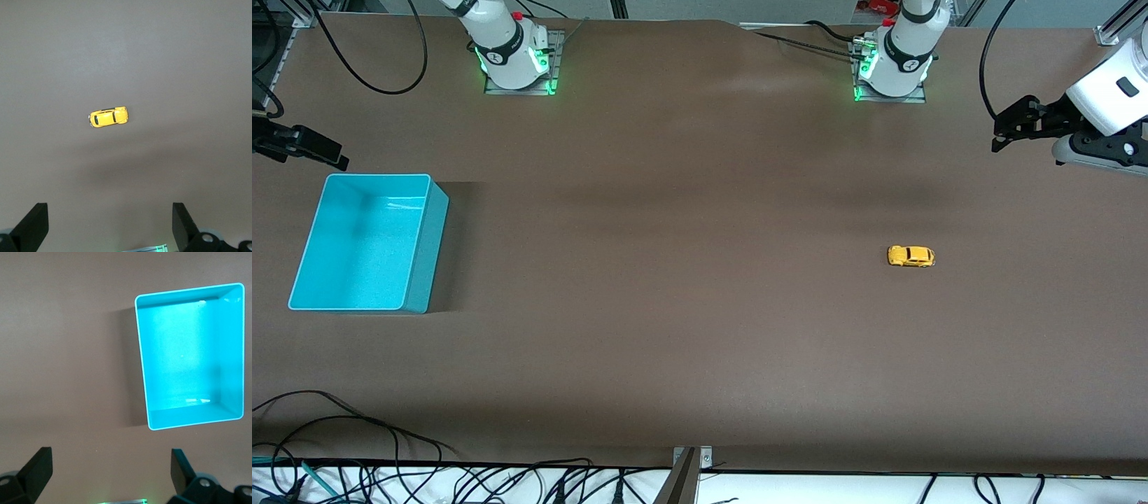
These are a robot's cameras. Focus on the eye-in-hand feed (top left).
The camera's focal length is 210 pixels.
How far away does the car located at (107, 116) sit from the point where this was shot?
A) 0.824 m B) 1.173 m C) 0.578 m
C

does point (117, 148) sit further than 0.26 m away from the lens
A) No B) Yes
B

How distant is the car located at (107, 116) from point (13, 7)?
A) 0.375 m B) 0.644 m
A

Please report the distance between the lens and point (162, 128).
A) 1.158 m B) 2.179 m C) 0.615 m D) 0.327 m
C

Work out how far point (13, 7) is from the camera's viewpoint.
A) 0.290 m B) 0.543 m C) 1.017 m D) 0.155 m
B

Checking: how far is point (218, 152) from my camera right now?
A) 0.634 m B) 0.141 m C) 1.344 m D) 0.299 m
A

